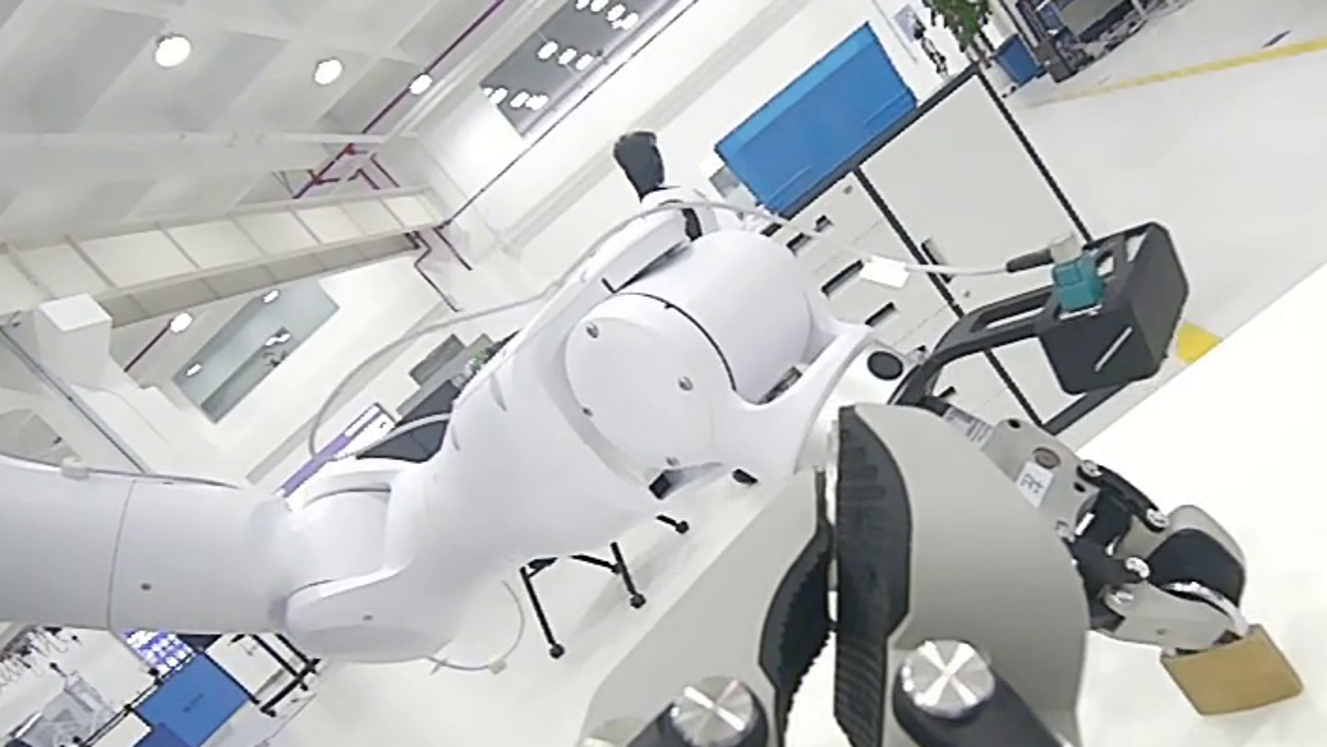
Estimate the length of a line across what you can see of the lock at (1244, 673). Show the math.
Physical size: about 4.3 cm
Edges: (1179, 690), (1288, 663)
Apparent size = sqrt((1288 - 1179)^2 + (690 - 663)^2) = 112 px
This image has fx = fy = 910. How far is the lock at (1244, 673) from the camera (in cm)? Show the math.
Depth = focal length * physical size / apparent size = 910 * 4.3 / 112 = 34.9 cm
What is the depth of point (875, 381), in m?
0.360
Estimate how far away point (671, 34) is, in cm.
515.1
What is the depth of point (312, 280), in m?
5.311
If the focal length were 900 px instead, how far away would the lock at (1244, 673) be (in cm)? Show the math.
Depth = focal length * physical size / apparent size = 900 * 4.3 / 112 = 34.6 cm
